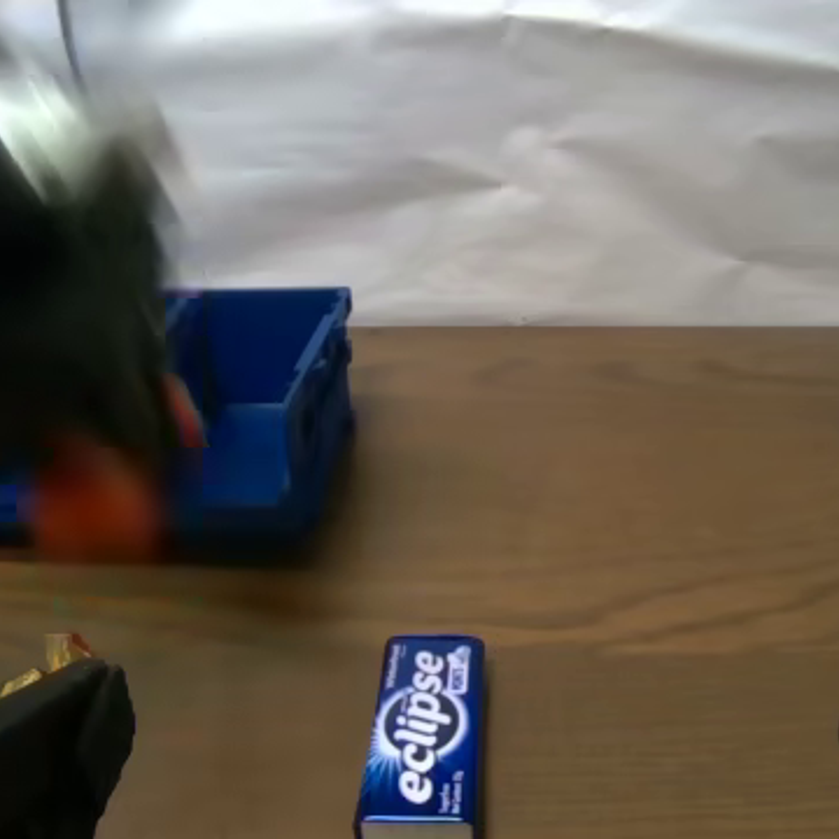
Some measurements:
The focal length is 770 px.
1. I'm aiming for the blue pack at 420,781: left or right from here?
left
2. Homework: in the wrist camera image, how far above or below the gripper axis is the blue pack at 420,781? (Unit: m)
0.142 down
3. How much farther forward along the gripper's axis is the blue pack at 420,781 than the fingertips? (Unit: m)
0.087
